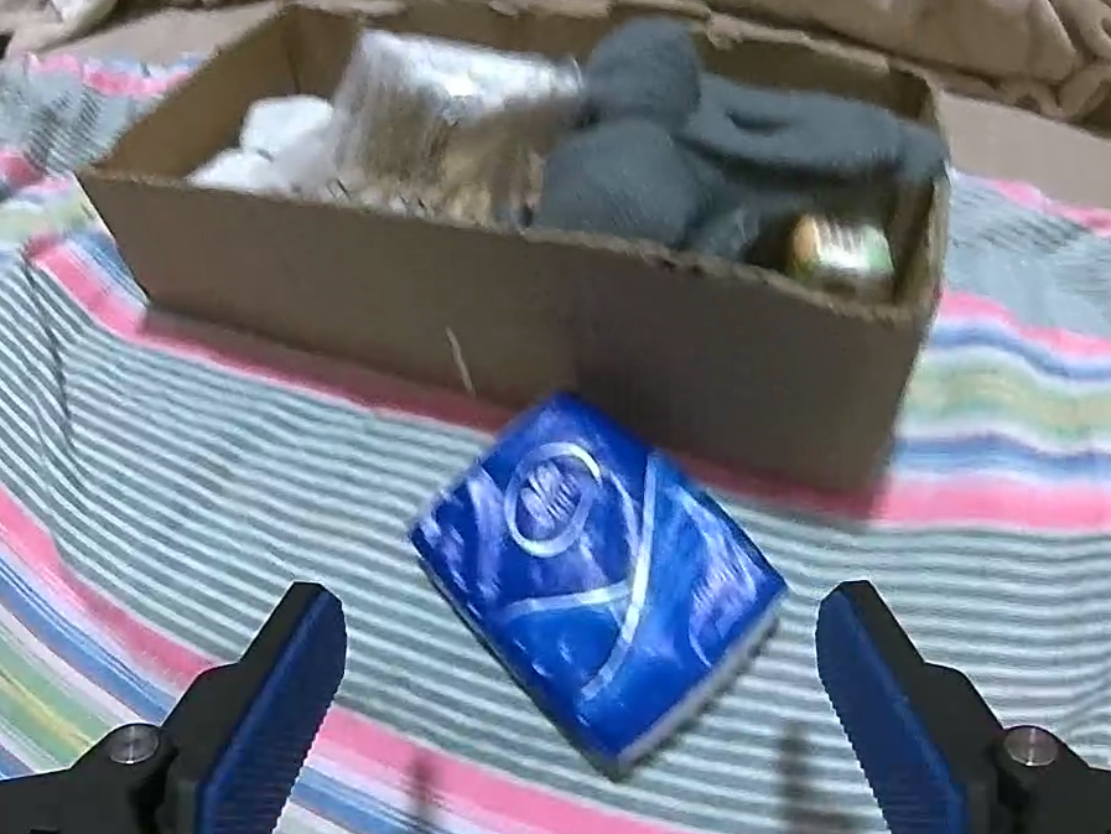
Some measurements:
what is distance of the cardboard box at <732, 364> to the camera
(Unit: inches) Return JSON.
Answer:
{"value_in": 7}
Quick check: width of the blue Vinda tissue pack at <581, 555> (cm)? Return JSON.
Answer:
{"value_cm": 8}
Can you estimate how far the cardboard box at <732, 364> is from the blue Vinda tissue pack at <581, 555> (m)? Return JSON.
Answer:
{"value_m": 0.05}
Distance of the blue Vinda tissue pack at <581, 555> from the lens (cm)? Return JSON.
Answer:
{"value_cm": 16}
